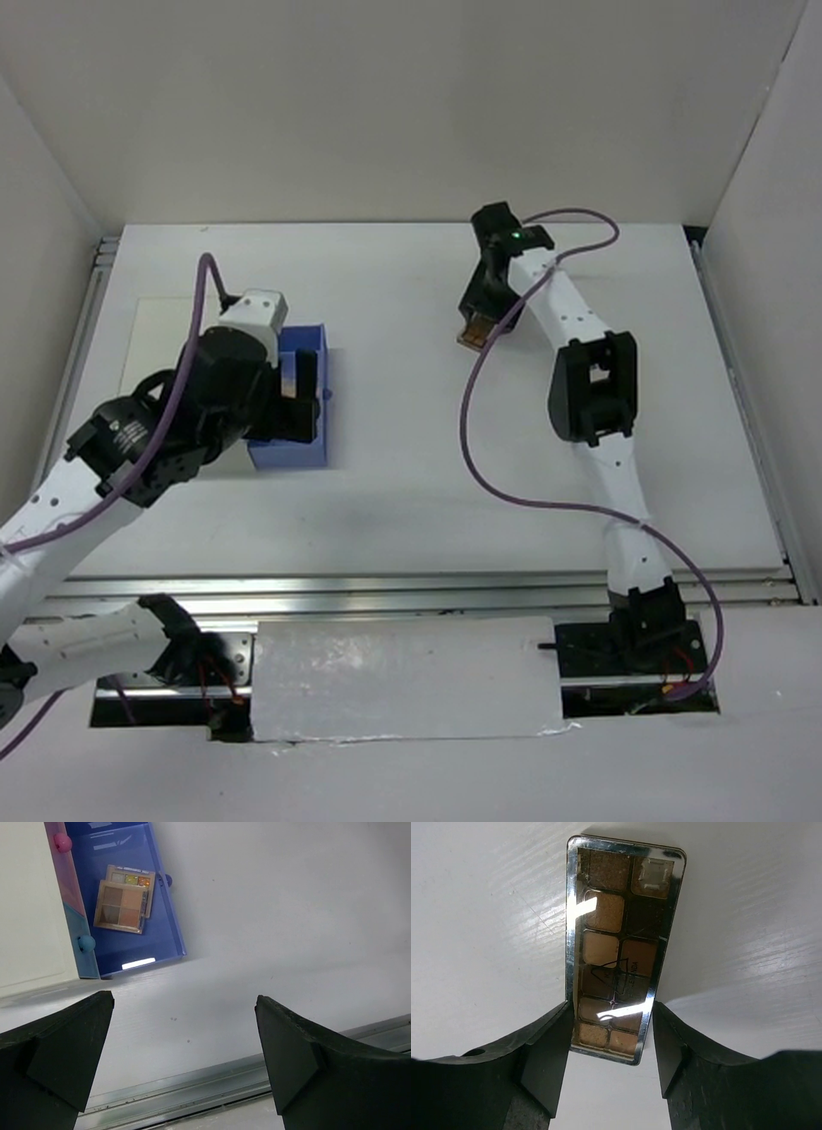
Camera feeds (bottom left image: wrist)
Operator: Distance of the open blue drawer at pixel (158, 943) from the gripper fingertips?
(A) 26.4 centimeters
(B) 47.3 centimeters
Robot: A
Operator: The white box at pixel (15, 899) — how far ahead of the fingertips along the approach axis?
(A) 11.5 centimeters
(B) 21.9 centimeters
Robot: A
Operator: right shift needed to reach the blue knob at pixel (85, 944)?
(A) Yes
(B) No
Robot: B
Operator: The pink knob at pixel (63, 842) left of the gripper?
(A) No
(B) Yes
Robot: B
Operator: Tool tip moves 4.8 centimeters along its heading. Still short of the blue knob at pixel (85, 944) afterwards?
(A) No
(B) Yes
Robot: B
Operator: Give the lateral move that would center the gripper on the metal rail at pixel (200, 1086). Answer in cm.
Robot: Right: 1.6 centimeters
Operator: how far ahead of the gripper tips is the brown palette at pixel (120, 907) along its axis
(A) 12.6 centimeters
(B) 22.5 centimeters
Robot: B
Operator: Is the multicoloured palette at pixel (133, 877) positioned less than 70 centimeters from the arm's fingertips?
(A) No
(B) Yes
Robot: B
